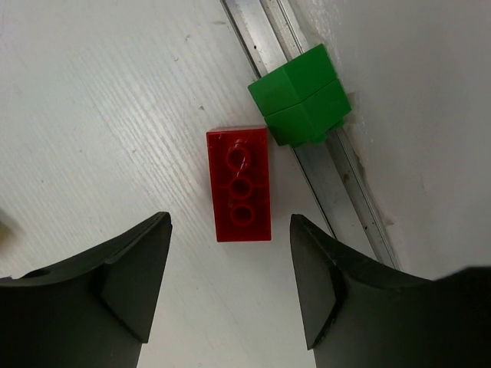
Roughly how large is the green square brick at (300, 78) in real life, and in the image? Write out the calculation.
Real span ≈ 4.3 cm
Opposite edges: (256, 103), (330, 62)
Span in pixels = sqrt((330 - 256)^2 + (103 - 62)^2) = 85 px
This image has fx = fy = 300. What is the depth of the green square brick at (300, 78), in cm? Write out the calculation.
Distance from the camera = focal length * real span / span in pixels = 300 * 4.3 / 85 = 15.2 cm
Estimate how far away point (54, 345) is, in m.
0.063
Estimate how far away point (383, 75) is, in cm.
16.1
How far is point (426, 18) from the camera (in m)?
0.152
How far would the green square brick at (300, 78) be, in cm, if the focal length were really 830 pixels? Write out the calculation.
Distance from the camera = focal length * real span / span in pixels = 830 * 4.3 / 85 = 42.0 cm
